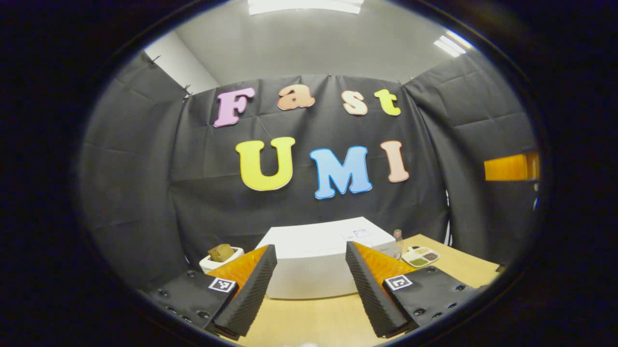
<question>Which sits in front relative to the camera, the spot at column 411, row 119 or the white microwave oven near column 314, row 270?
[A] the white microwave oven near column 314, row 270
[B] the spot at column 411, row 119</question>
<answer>[A] the white microwave oven near column 314, row 270</answer>
